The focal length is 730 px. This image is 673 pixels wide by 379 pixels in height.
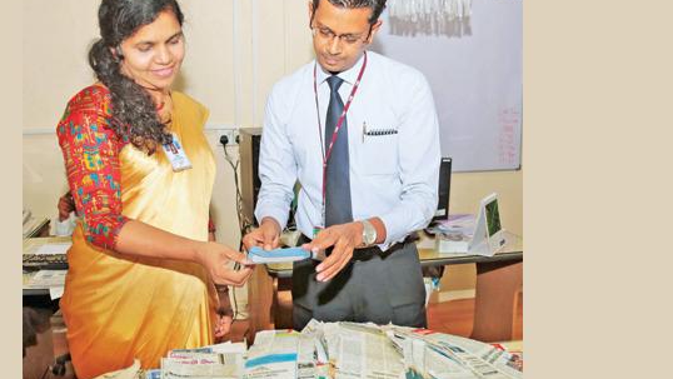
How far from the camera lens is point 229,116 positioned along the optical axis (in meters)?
3.66

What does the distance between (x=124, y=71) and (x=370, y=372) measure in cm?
107

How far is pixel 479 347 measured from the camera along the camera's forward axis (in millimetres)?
1711

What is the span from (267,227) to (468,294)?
8.07ft

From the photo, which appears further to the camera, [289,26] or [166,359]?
[289,26]

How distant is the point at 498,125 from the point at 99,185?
9.23 ft

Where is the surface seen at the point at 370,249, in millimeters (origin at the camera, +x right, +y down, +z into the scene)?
(106, 185, 2267)

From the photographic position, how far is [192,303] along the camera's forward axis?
7.08 feet

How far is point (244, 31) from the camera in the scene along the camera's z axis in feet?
11.9

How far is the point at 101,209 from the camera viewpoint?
6.11ft

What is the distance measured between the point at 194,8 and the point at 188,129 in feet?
5.17

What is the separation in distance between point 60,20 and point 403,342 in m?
2.39

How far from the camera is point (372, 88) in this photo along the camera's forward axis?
7.36 feet

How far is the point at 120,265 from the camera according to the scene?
2.07 m

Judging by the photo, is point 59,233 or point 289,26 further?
point 289,26

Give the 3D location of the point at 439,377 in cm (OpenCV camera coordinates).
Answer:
(21, 38, 150)

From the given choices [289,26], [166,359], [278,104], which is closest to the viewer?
[166,359]

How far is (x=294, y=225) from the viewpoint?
114 inches

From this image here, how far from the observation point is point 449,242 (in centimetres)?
306

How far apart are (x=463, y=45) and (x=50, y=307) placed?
253 centimetres

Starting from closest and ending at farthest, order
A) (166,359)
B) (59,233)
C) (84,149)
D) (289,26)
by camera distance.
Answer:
(166,359)
(84,149)
(59,233)
(289,26)

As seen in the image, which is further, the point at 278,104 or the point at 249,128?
the point at 249,128

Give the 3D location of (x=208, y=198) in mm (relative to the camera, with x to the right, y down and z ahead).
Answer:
(-383, 26, 2166)
